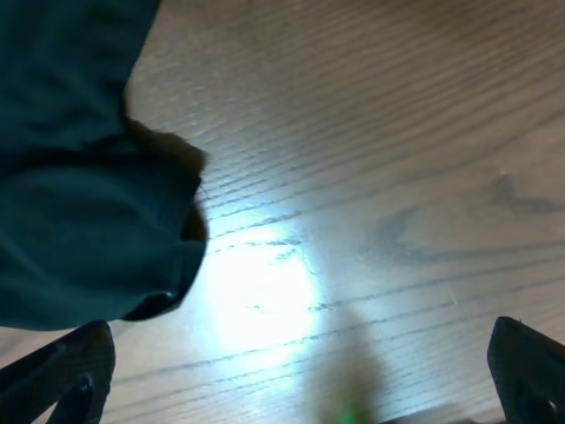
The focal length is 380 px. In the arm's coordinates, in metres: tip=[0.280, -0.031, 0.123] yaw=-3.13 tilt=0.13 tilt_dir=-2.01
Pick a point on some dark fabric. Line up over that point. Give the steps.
Dark fabric: at (59, 206)
Where the gripper would land: (286, 198)
Gap right in the image: about -0.128 m
Gap up in the image: about -0.003 m
Image right, in the arm's axes = (cos(yaw), sin(yaw)) = (cos(-3.13), sin(-3.13)) = (-1.000, -0.012)
Image up, in the arm's axes = (-sin(yaw), cos(yaw)) = (0.012, -1.000)
Move = gap right * image right + gap up * image up = -0.128 * (-1.000, -0.012) + (-0.003) * (0.012, -1.000) = (0.128, 0.005) m
New position = tip + move = (0.280, -0.031) + (0.128, 0.005) = (0.408, -0.026) m
Distance to move = sqrt(0.128^2 + 0.005^2) = 0.128 m
Lined up before the move (within 0.02 m)? 0.128 >= 0.02, so no
